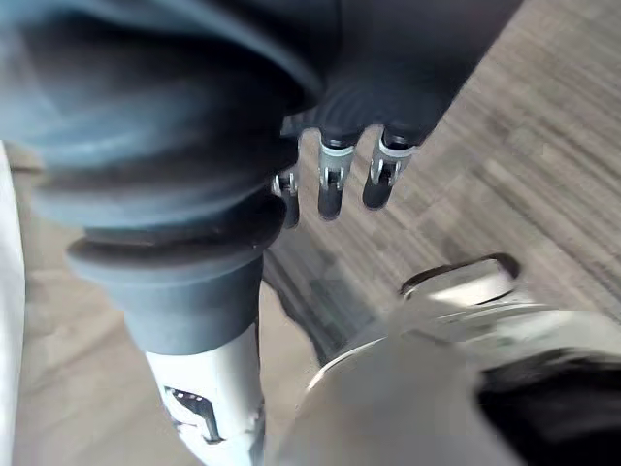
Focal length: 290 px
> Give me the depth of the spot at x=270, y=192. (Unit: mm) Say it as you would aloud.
sixty-nine millimetres
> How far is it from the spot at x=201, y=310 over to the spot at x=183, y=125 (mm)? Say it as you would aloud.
forty millimetres
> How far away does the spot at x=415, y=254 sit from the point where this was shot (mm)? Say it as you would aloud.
five hundred eighty-one millimetres
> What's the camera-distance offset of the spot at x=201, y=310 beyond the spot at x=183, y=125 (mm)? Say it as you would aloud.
twenty-two millimetres
